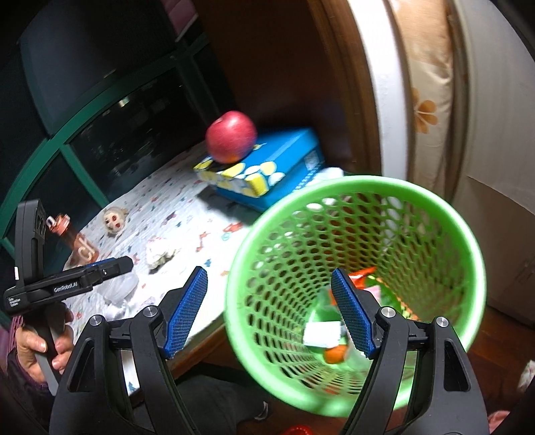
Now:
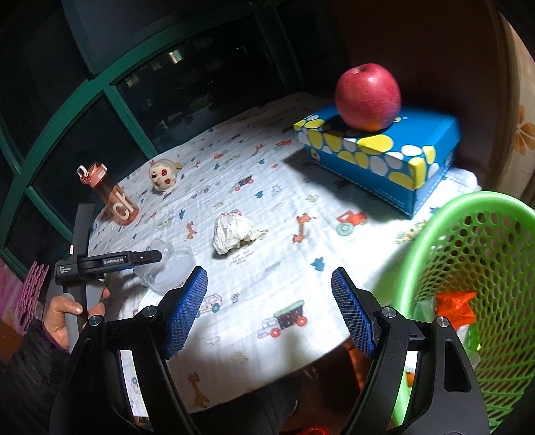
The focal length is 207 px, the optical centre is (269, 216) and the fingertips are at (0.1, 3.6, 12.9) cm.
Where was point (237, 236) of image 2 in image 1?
[159, 253]
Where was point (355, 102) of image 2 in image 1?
[214, 146]
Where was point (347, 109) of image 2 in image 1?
[212, 152]
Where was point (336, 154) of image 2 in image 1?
[217, 184]
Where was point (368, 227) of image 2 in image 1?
[241, 231]
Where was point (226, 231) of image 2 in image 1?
[151, 251]
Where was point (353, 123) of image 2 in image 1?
[219, 160]
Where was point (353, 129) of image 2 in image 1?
[223, 164]
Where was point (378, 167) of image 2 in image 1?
[235, 188]
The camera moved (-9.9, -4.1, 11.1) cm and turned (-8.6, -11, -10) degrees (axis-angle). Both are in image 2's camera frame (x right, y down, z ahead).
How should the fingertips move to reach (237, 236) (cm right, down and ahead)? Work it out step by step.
In image 1: (159, 253)
Lens distortion: too large to triangulate
Depth ≈ 26.3 cm
Right of the camera ≈ -4.1 cm
Down from the camera ≈ 2.7 cm
From the fingertips = (right, down, depth) - fingertips = (-4.1, 2.7, 26.3) - (0.1, 3.6, 12.9) = (-4.2, -0.9, 13.4) cm
Between the fingers? no
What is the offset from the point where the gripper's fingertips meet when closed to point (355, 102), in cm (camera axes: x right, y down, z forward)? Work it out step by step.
In image 1: (214, 146)
Lens distortion: too large to triangulate
Depth ≈ 18.8 cm
Right of the camera ≈ 9.5 cm
Down from the camera ≈ -12.4 cm
From the fingertips = (right, down, depth) - fingertips = (9.5, -12.4, 18.8) - (0.1, 3.6, 12.9) = (9.4, -16.0, 5.9) cm
Between the fingers? no
